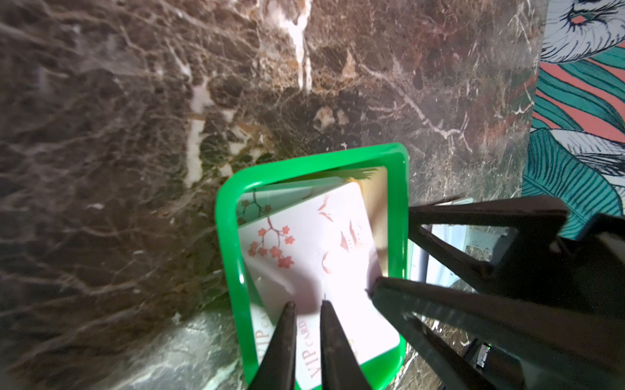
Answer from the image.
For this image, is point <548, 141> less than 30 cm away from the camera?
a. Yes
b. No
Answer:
b. No
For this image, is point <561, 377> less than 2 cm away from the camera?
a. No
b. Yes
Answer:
a. No
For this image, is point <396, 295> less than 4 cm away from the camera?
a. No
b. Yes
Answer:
a. No
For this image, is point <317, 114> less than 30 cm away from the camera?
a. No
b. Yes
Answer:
b. Yes
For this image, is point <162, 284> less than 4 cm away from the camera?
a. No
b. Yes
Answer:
a. No
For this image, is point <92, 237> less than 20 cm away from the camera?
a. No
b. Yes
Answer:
b. Yes
